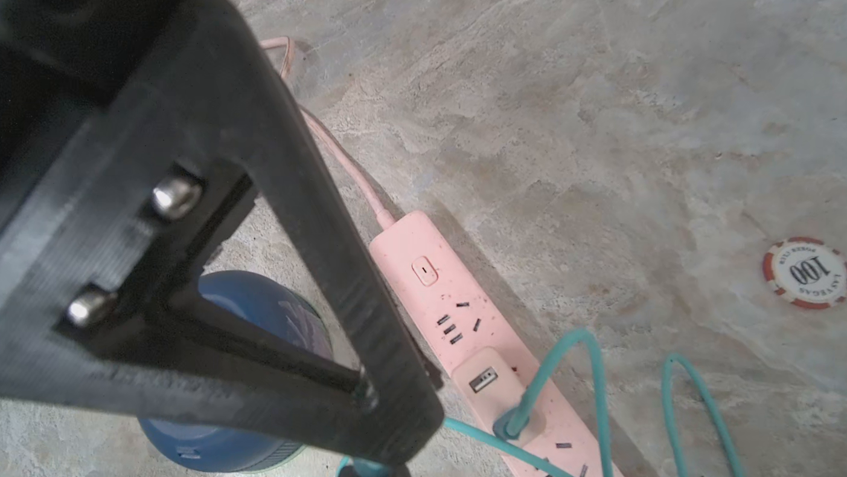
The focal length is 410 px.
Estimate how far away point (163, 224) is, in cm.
6.4
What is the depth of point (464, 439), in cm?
24.6
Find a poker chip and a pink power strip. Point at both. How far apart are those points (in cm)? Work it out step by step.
Poker chip: at (808, 275), depth ≈ 23.4 cm
Pink power strip: at (466, 330), depth ≈ 23.9 cm
Difference in the image plane ≈ 19.9 cm
Depth difference = 23.9 − 23.4 = 0.5 cm
Total distance = √(difference in the image plane² + depth difference²) = √(19.9² + 0.5²) = 19.9 cm
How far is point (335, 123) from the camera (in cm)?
34.9
